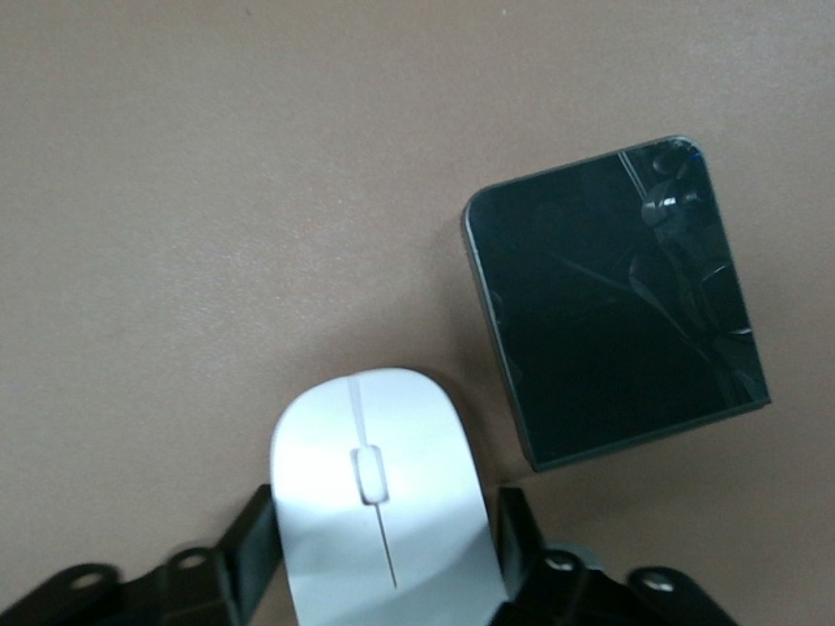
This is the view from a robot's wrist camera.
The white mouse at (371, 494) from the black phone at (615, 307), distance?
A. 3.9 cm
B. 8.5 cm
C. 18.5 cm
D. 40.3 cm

B.

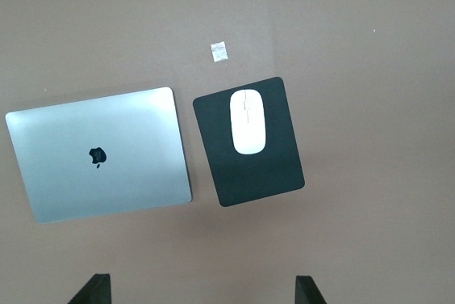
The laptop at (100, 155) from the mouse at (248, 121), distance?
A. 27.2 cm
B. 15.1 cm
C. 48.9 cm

A.

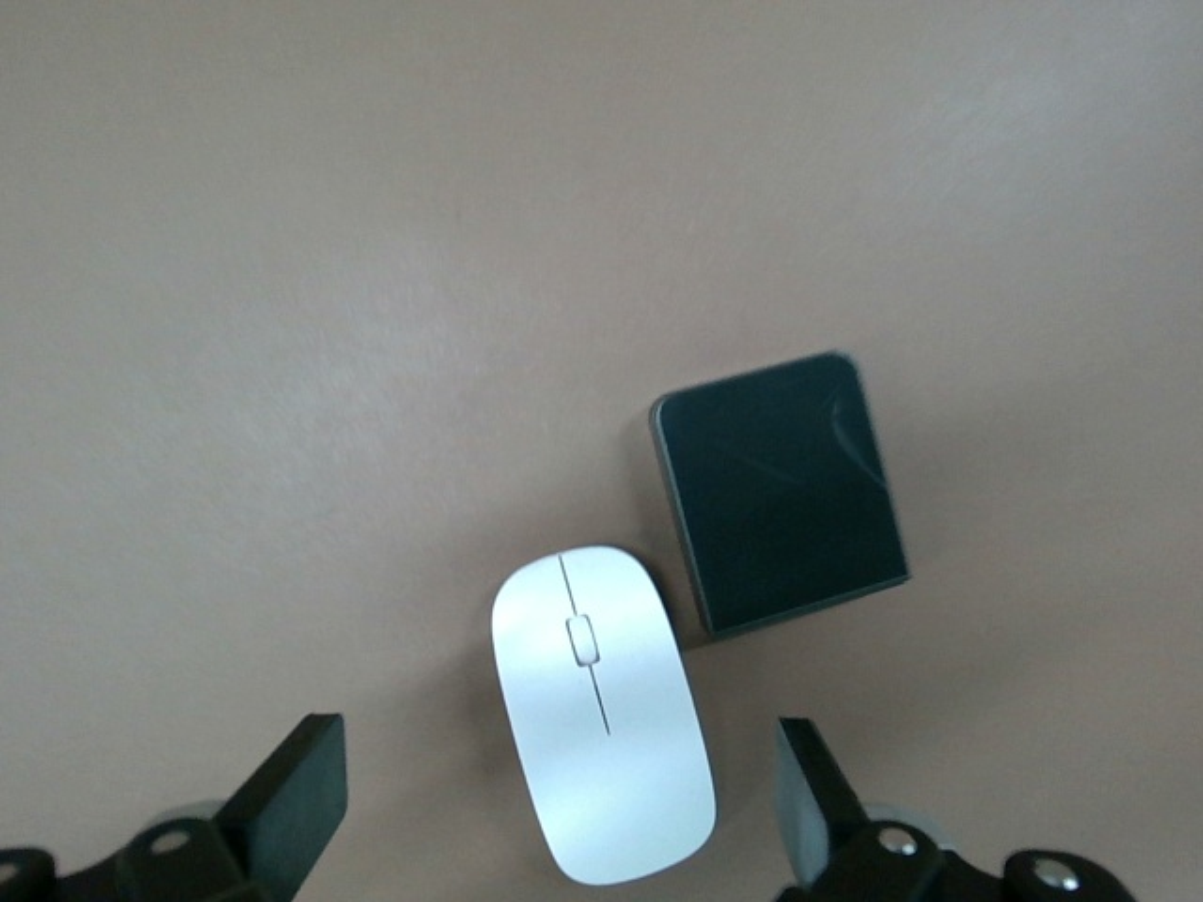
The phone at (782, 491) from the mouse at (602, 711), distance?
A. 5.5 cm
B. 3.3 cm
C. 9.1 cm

C.

